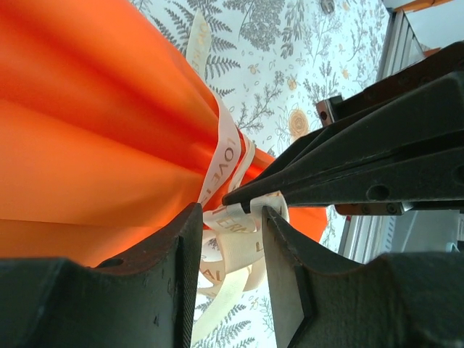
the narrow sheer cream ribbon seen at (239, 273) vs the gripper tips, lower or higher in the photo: Lower.
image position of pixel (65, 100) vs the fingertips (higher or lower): Higher.
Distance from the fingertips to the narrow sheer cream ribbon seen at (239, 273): 43 mm.
